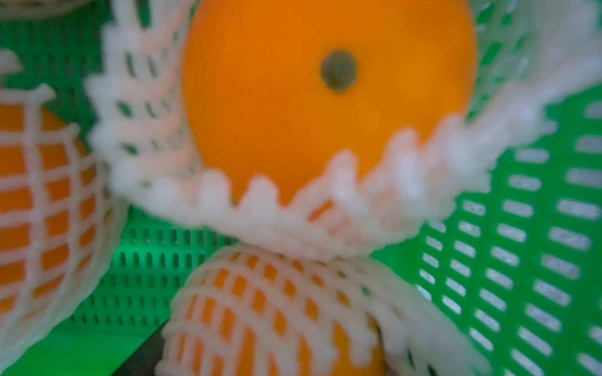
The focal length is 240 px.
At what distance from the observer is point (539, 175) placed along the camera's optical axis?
70mm

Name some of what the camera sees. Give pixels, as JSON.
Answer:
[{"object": "netted orange", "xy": [270, 330]}]

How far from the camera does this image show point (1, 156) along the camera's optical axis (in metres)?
0.054

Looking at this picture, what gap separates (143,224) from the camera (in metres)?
0.109

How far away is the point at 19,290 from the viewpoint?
0.059m

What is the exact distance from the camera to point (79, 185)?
0.071 metres

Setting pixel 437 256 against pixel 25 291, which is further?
pixel 437 256

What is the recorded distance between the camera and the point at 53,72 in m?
0.091

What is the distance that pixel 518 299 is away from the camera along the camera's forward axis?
3.01 inches

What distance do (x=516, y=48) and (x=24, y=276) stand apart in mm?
143

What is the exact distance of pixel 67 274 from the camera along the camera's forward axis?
0.071m

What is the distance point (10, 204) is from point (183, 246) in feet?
0.214

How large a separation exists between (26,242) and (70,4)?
0.075m

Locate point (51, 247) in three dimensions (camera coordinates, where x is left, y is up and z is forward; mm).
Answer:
(72, -16, 64)

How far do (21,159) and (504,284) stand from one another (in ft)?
0.460

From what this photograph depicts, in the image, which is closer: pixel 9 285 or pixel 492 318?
pixel 9 285

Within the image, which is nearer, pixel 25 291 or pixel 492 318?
pixel 25 291

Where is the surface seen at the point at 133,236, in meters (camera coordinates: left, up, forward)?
(0.082, -0.022, 0.112)
